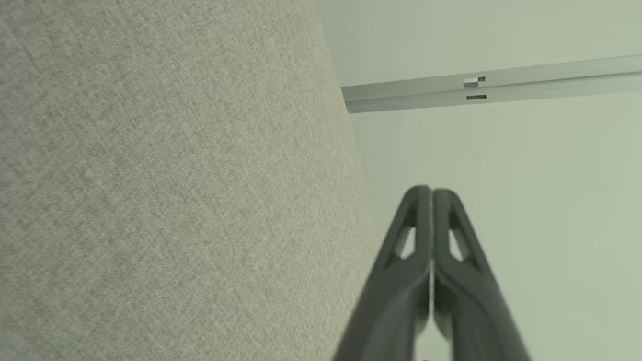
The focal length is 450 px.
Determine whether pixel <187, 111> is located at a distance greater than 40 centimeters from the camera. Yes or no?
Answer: No
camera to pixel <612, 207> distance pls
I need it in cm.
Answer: 81.1 centimeters
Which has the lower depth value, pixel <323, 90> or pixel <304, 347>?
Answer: Pixel <304, 347>
